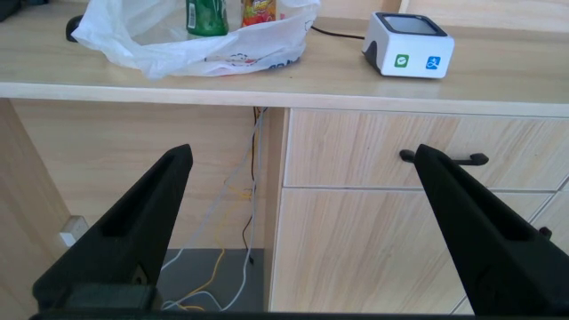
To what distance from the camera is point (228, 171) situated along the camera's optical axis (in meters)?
1.006

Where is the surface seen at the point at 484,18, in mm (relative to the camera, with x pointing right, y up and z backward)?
(540, 406, -764)

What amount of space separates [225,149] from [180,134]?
0.487ft

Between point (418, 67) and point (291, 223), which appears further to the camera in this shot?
point (291, 223)

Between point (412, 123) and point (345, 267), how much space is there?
0.339m

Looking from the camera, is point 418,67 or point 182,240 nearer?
point 418,67

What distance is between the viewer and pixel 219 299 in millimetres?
1117

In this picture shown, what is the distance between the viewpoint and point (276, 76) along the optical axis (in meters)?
0.388

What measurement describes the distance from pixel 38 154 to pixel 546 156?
128.4 centimetres

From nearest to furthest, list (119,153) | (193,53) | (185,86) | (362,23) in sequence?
(193,53) → (185,86) → (362,23) → (119,153)

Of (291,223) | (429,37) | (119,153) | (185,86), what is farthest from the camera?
(119,153)

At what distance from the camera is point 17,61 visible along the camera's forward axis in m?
0.384

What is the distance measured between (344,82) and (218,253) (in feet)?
3.370

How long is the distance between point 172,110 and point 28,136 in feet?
1.504

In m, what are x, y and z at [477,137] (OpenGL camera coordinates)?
(0.277, 0.045, -0.407)

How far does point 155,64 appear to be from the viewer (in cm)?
29.8

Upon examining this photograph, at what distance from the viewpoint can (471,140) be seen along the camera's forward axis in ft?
1.350

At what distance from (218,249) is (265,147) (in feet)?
1.907

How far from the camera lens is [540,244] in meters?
0.078

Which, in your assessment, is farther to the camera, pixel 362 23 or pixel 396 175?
pixel 362 23

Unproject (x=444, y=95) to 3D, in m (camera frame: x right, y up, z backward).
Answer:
(0.212, 0.097, -0.376)

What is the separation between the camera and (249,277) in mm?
1169

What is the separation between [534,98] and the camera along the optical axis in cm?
38.6
